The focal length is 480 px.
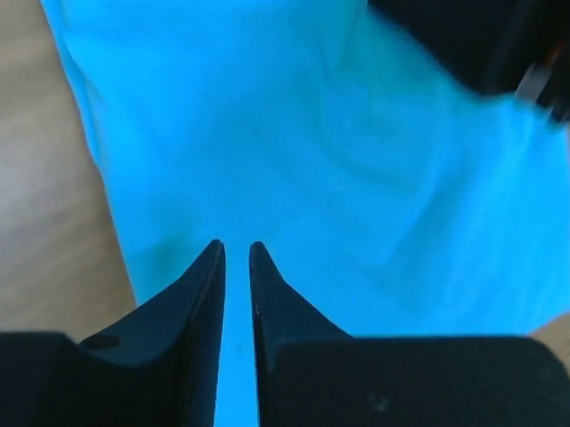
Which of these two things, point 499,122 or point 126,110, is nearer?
point 126,110

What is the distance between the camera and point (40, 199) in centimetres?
17.2

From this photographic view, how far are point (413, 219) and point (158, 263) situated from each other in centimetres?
11.5

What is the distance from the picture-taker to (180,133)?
18.2 cm

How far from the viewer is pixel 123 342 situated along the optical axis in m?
0.073

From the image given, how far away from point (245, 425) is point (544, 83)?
0.559 ft

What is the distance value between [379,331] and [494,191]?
0.087 m

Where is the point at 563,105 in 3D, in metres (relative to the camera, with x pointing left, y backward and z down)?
(-0.073, -0.130, -0.029)

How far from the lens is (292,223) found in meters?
0.204

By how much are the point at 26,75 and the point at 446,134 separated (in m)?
0.176

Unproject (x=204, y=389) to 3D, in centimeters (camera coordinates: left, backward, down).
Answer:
(1.7, -10.1, 3.7)

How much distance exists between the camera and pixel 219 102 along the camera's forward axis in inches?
7.31

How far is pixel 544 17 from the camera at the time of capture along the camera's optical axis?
0.130 meters

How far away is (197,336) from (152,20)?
132mm

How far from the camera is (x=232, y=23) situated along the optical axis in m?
0.184

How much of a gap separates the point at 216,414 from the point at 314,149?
0.117m

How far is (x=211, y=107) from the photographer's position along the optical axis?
0.607ft

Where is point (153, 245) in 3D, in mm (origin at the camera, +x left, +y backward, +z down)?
(51, -185, 12)

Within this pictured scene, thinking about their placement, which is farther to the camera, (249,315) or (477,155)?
(477,155)

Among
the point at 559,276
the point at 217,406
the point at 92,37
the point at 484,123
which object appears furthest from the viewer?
the point at 559,276

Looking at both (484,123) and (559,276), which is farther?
(559,276)

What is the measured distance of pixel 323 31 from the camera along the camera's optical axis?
196 mm

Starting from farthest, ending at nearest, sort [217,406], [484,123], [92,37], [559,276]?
1. [559,276]
2. [484,123]
3. [217,406]
4. [92,37]
